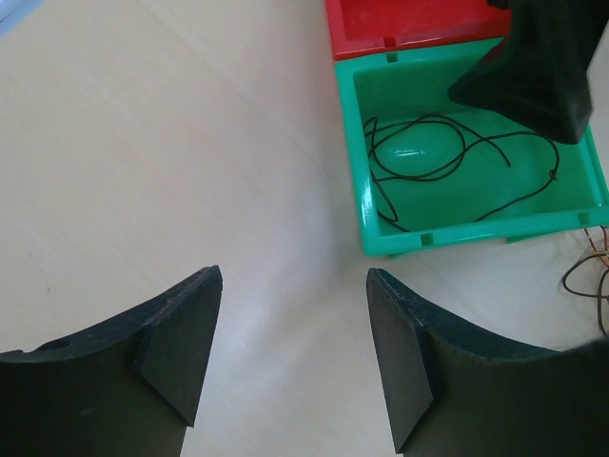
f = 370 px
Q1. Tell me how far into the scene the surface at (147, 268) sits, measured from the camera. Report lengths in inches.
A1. Estimated at 11.3 in.

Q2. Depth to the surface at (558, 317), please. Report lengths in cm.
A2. It's about 27.3 cm away.

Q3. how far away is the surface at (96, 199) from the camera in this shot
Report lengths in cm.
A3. 29.7 cm or so.

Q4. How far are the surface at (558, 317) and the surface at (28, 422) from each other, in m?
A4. They're about 0.317 m apart.

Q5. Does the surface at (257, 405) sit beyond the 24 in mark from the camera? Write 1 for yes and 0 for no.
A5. 0

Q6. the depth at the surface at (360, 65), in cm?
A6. Estimated at 22.4 cm.

